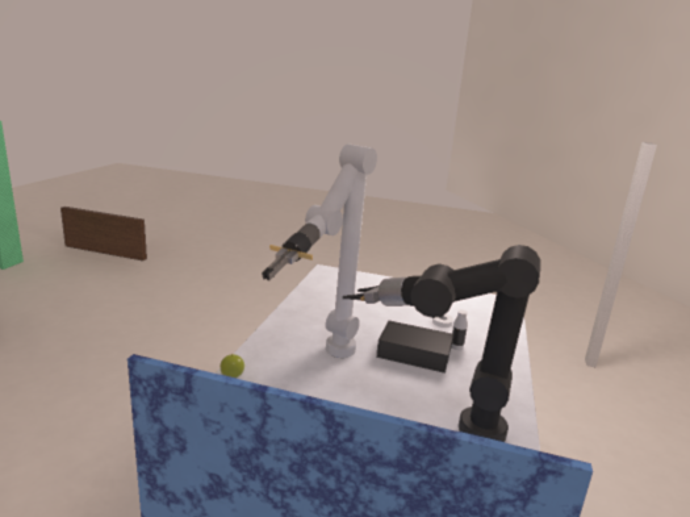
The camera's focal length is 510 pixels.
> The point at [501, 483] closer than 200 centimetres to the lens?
Yes
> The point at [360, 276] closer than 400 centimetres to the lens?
Yes
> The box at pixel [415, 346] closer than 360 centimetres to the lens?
Yes
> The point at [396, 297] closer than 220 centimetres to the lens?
Yes
